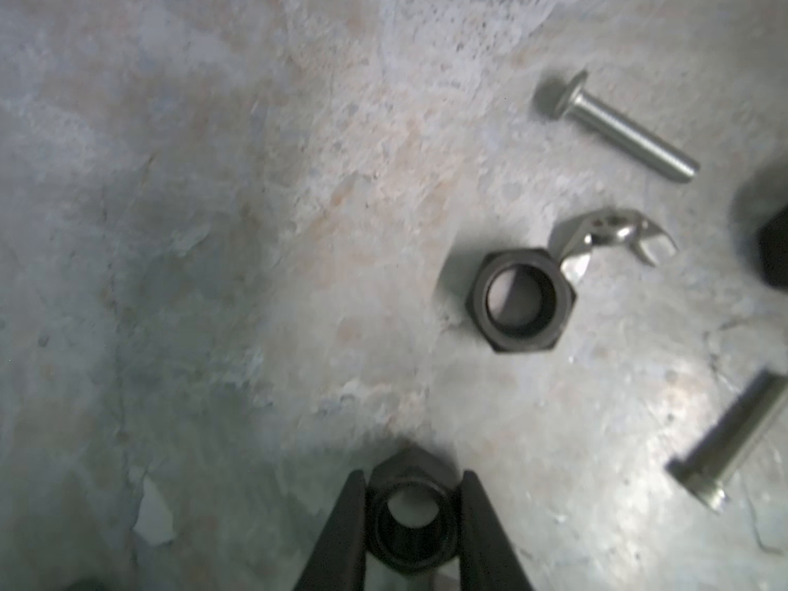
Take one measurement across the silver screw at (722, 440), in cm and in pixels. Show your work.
Real size ~ 3.5 cm
Edges: (688, 492), (770, 369)
Size in pixels = sqrt((770 - 688)**2 + (492 - 369)**2) = 148 px
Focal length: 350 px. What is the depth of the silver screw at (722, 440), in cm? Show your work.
Depth = focal length * real size / size in pixels = 350 * 3.5 / 148 = 8.3 cm
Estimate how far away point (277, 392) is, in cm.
10.9
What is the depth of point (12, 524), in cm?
12.6
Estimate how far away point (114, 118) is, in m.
0.12
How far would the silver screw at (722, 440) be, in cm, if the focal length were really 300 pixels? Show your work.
Depth = focal length * real size / size in pixels = 300 * 3.5 / 148 = 7.1 cm
